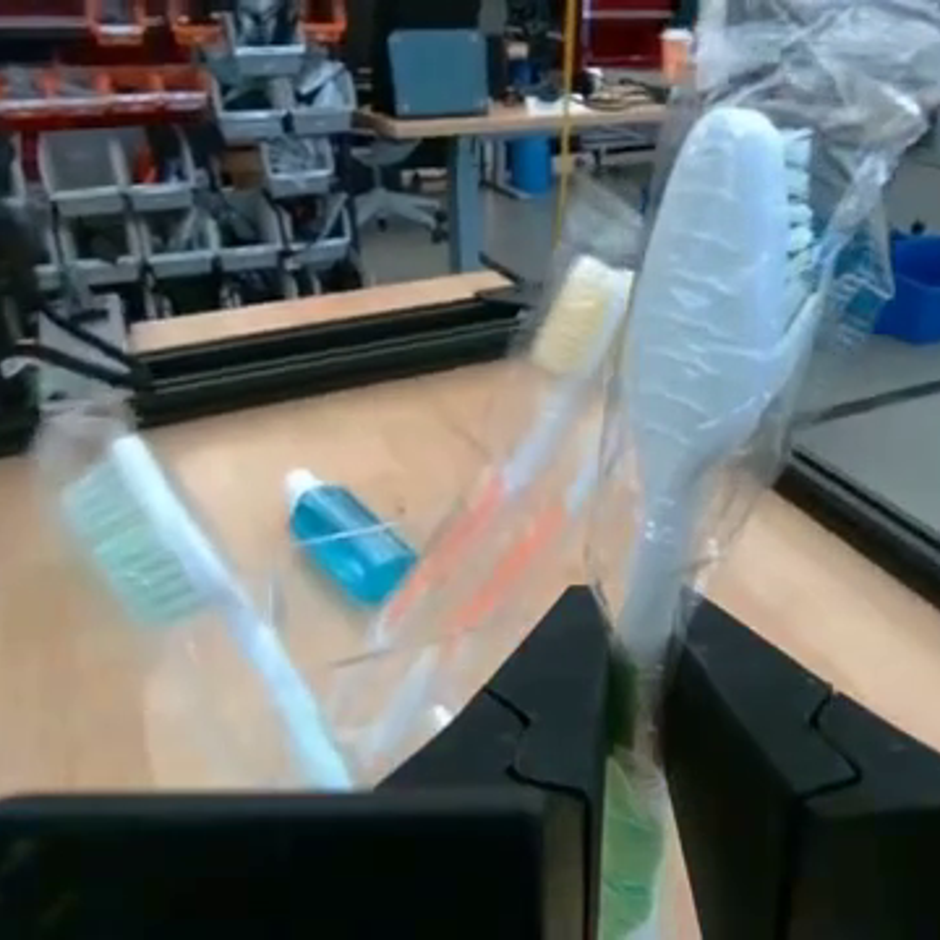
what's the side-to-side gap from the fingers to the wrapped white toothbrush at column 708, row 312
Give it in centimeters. Right 0.6 centimeters.
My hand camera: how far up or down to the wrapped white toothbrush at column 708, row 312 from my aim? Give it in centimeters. Up 4.1 centimeters.
